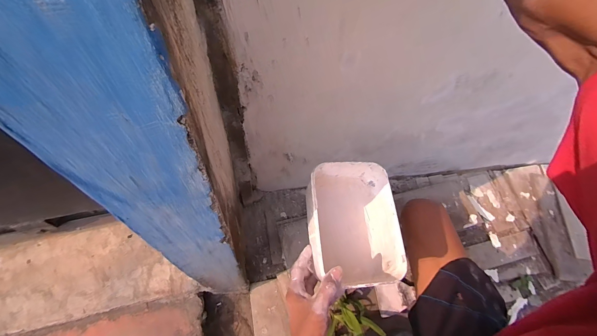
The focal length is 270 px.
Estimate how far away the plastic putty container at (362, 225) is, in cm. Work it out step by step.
Endpoints: (356, 161), (356, 288)
True size ≈ 21.6 cm
Size in the image = 288 − 161 = 127 px
Depth = focal length × true size / size in the image = 270 × 21.6 / 127 = 45.9 cm
